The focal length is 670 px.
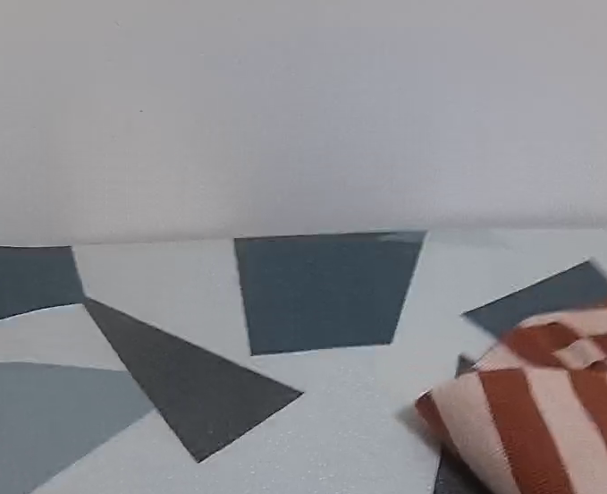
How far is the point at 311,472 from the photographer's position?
0.684 feet

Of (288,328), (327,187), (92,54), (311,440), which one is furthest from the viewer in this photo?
(327,187)

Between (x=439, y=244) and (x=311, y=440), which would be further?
(x=439, y=244)

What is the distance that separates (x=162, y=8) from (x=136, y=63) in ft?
0.104

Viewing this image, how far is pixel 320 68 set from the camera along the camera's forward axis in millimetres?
344

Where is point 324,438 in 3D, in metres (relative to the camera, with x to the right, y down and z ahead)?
(0.006, 0.066, 0.224)

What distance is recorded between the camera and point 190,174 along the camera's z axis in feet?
1.182

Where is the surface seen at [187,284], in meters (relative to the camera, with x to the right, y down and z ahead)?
(-0.057, 0.017, 0.320)

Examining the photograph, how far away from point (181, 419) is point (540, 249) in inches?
8.88

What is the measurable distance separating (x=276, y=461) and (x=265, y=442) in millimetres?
10

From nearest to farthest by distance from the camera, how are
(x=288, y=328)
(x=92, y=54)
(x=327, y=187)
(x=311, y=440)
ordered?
1. (x=311, y=440)
2. (x=288, y=328)
3. (x=92, y=54)
4. (x=327, y=187)

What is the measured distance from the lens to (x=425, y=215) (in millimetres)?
387

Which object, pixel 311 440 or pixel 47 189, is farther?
pixel 47 189

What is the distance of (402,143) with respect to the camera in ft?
1.203

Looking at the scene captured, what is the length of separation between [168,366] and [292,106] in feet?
0.520

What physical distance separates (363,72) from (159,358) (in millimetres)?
183

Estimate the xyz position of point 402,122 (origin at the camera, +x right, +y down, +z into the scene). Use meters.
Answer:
(0.053, -0.070, 0.361)

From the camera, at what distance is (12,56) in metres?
0.323

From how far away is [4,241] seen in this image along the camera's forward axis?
36.2 centimetres

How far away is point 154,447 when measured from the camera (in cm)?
22.0

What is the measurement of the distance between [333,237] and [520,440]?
7.68 inches

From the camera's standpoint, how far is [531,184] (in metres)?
0.385
